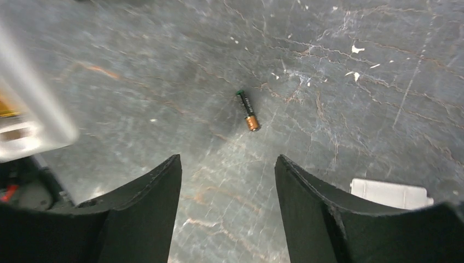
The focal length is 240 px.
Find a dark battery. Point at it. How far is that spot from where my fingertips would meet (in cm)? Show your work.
Where the fingertips would meet: pixel (228, 159), depth ≈ 15.0 cm
Dark battery: pixel (250, 117), depth ≈ 23.6 cm
Forward = object depth - fingertip depth = 23.6 - 15.0 = 8.6 cm
Right of the fingertips ≈ 2.1 cm
Down from the fingertips ≈ -3.1 cm
Distance = sqrt(forward^2 + right^2 + down^2) = sqrt(8.6^2 + 2.1^2 + (-3.1)^2) = 9.4 cm
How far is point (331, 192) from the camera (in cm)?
8.8
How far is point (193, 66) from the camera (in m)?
0.270
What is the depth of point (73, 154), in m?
0.320
